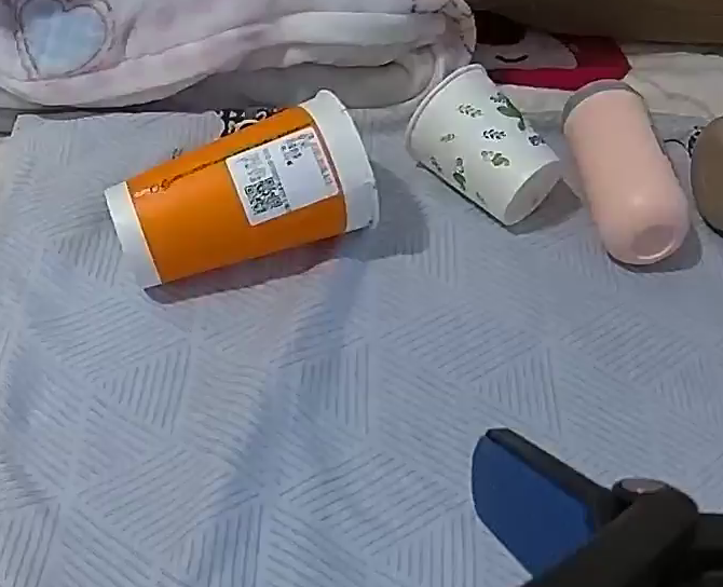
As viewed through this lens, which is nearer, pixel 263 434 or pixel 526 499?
pixel 526 499

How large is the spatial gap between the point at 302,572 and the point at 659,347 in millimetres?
240

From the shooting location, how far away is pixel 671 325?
45.8 cm

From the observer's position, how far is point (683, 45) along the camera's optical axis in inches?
26.53

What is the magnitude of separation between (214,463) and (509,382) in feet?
0.528

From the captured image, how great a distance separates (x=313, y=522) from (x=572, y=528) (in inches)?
10.68

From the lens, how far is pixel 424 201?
1.650ft

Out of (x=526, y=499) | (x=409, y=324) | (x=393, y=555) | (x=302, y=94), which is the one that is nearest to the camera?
(x=526, y=499)

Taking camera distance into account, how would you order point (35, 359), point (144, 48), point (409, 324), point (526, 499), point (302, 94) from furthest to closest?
1. point (302, 94)
2. point (144, 48)
3. point (409, 324)
4. point (35, 359)
5. point (526, 499)

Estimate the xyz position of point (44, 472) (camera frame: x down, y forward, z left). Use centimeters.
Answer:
(9.0, 36.7, 15.3)

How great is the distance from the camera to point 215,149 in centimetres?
42.1

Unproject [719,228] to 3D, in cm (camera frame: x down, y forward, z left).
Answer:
(-4.0, 49.8, -24.1)

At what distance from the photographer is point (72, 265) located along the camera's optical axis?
0.448 m

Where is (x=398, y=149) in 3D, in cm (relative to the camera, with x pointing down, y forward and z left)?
(-9.5, 52.9, -2.6)

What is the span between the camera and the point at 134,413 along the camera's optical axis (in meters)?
0.395

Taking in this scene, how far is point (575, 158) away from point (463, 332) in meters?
0.145

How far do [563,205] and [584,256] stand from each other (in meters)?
0.043

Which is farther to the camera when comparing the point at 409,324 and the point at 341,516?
the point at 409,324

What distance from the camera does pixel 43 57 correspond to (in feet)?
1.584

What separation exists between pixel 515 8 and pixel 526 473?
0.563 meters

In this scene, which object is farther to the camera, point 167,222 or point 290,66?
point 290,66

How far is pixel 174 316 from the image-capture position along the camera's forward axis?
434mm

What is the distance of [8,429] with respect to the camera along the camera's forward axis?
377 mm
